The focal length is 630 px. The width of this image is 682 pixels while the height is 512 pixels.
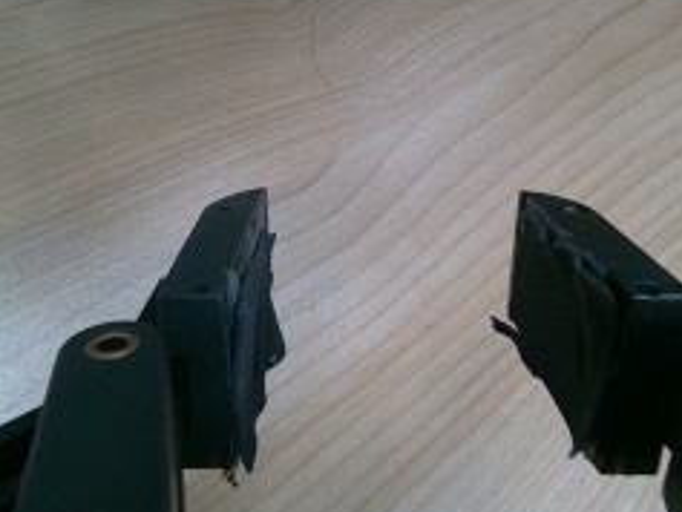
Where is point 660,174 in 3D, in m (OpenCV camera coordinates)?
(0.104, -0.027, 0.203)

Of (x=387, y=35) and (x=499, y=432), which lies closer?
(x=499, y=432)

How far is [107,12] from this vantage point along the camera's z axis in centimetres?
16.0

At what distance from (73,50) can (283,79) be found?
54mm

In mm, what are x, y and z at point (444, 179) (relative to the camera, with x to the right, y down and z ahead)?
(29, -21, 175)

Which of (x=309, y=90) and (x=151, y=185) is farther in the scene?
(x=309, y=90)

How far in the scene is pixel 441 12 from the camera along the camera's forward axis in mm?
198

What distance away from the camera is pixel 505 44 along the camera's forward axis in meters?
0.202

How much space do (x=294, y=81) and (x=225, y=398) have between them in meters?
0.115

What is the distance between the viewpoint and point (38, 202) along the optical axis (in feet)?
0.449

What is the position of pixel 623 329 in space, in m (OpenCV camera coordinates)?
(0.032, 0.008, 0.073)

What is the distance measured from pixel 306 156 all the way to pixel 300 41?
0.124 ft

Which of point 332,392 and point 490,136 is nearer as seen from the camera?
point 332,392

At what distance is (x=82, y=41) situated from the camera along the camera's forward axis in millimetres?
154

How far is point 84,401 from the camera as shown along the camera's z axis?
0.062m

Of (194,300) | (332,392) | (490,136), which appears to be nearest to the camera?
(194,300)

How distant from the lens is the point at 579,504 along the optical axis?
0.153m

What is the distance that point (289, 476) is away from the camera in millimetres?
134

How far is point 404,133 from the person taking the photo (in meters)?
0.176

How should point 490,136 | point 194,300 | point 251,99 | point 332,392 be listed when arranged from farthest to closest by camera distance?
point 490,136 → point 251,99 → point 332,392 → point 194,300

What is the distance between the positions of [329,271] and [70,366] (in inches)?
3.57

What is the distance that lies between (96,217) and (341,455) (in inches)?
3.01

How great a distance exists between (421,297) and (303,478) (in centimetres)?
5.3
